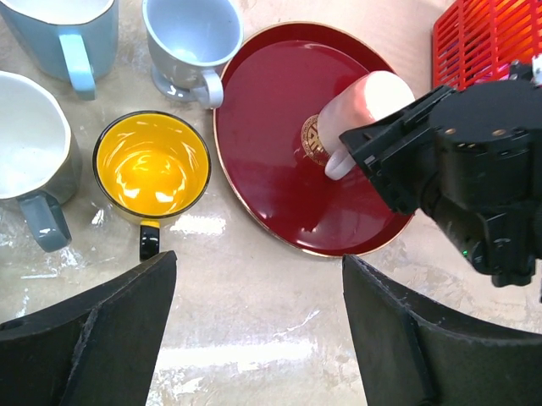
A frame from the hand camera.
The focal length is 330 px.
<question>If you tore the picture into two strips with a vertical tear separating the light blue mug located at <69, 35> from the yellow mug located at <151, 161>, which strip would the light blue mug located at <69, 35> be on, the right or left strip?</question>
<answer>left</answer>
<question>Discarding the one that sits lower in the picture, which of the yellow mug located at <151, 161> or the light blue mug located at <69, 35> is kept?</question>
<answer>the light blue mug</answer>
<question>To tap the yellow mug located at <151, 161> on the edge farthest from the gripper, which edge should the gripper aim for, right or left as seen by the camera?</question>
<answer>left</answer>
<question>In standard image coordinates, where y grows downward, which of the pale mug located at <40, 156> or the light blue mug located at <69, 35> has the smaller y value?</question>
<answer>the light blue mug</answer>
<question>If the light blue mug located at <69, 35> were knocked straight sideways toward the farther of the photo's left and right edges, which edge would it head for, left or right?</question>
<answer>right</answer>
